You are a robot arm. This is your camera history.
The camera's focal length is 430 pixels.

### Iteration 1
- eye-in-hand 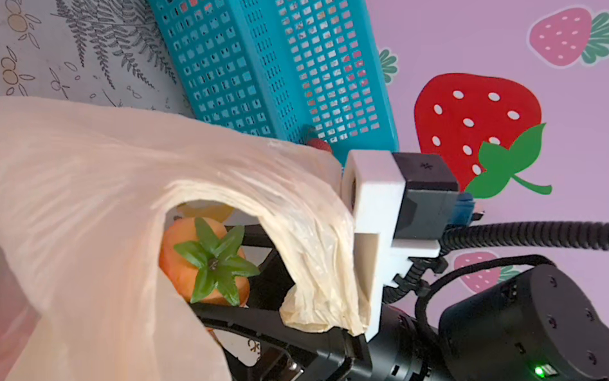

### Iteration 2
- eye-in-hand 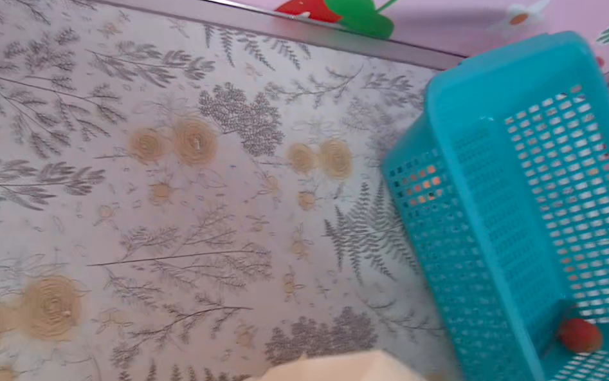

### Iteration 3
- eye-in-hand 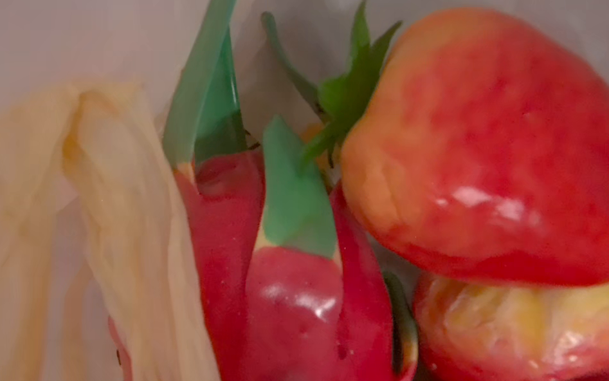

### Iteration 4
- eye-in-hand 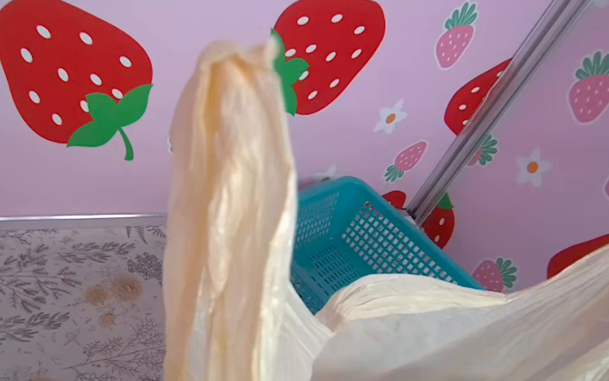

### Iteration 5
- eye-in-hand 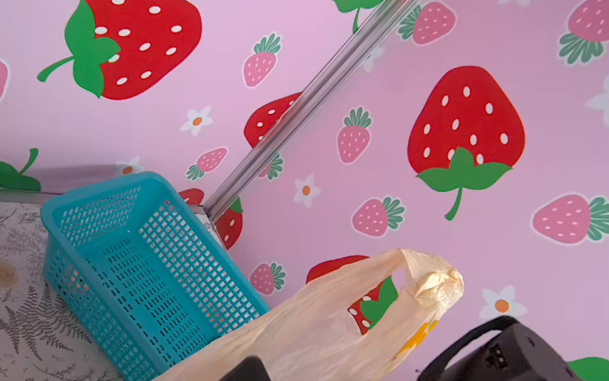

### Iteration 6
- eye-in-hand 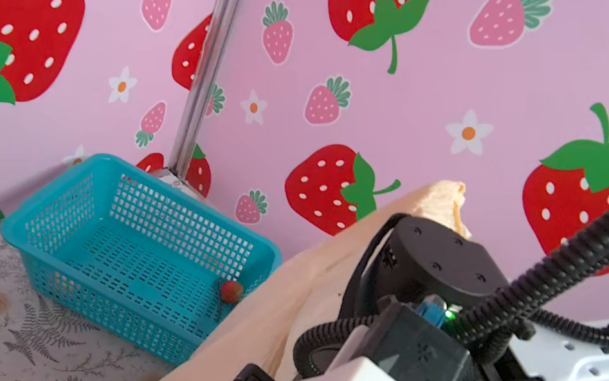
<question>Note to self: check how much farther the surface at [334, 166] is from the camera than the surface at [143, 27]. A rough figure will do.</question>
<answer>12 cm</answer>
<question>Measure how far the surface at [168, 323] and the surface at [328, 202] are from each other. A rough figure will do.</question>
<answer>43 cm</answer>
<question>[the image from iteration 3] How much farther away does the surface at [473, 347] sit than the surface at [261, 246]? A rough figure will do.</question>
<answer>3 cm</answer>
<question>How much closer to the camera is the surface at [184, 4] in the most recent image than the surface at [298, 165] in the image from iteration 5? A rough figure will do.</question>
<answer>14 cm</answer>
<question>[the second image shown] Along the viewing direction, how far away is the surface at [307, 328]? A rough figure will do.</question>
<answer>38 cm</answer>
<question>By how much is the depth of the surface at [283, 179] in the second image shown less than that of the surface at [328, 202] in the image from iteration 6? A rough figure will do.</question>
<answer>45 cm</answer>
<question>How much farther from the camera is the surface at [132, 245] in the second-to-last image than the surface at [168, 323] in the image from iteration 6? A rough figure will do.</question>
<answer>20 cm</answer>
